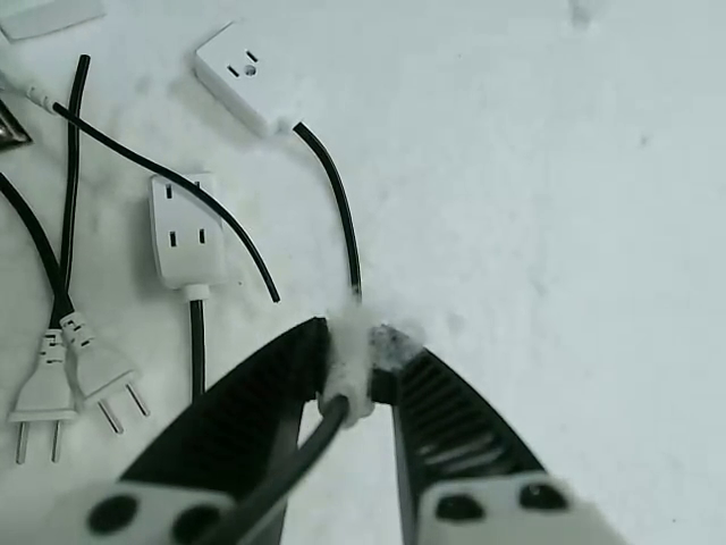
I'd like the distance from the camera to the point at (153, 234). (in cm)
22.1 cm

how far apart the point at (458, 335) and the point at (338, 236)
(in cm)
7.6 cm

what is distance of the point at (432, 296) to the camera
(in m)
0.255 m

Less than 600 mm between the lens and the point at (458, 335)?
yes

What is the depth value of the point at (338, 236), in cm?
25.5 cm

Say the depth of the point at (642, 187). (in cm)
29.2 cm

